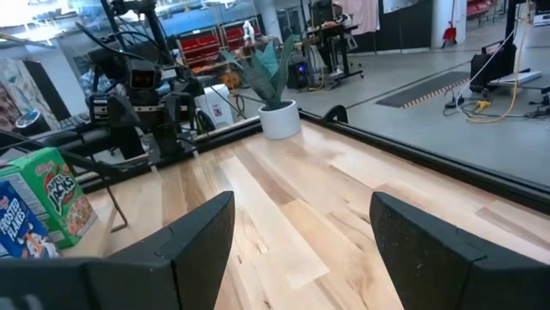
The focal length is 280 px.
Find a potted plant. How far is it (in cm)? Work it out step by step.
Location: (266, 71)
Edges: (258, 50), (277, 139)
Span in the image = sqrt((277 - 258)^2 + (139 - 50)^2) = 91 px
Real span ≈ 23.3 cm
Depth = focal length * real span / span in the image = 280 * 23.3 / 91 = 71.7 cm
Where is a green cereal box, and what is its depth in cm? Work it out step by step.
Location: (39, 176)
Edges: (21, 157), (85, 231)
Span in the image = sqrt((85 - 21)^2 + (231 - 157)^2) = 98 px
Real span ≈ 12.8 cm
Depth = focal length * real span / span in the image = 280 * 12.8 / 98 = 36.6 cm
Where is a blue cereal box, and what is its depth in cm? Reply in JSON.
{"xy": [26, 241], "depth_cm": 26.5}
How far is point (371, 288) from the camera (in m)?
0.263
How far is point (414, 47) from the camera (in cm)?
608.7
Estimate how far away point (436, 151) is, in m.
2.306
